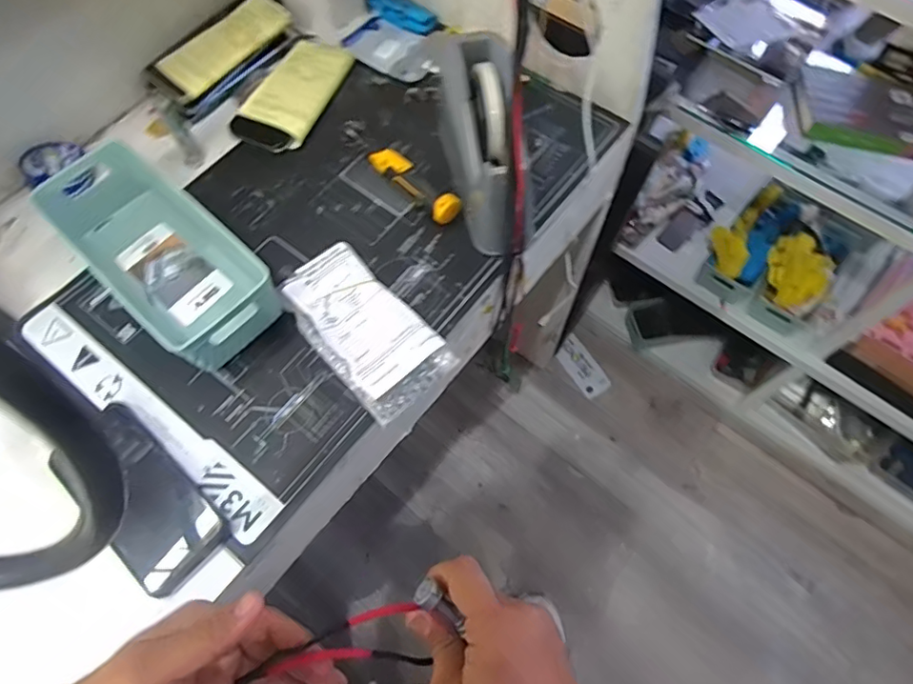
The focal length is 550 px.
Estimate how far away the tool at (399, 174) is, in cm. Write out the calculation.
Edge pixels: (378, 150), (456, 217)
Real size across the view ≈ 10.9 cm
Size in pixels = sqrt((456 - 378)^2 + (217 - 150)^2) = 103 px
Depth = focal length * real size / size in pixels = 550 * 10.9 / 103 = 58.2 cm
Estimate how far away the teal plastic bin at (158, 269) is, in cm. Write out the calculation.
Edge pixels: (71, 164), (250, 342)
Real size across the view ≈ 24.5 cm
Size in pixels = sqrt((250 - 71)^2 + (342 - 164)^2) = 252 px
Depth = focal length * real size / size in pixels = 550 * 24.5 / 252 = 53.5 cm
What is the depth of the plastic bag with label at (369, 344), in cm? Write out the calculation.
Edge pixels: (307, 261), (421, 393)
Real size across the view ≈ 16.5 cm
Size in pixels = sqrt((421 - 307)^2 + (393 - 261)^2) = 174 px
Depth = focal length * real size / size in pixels = 550 * 16.5 / 174 = 52.2 cm
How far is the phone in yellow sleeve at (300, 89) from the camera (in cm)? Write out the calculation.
Edge pixels: (325, 43), (256, 145)
Real size across the view ≈ 14.2 cm
Size in pixels = sqrt((325 - 256)^2 + (145 - 43)^2) = 123 px
Depth = focal length * real size / size in pixels = 550 * 14.2 / 123 = 63.5 cm
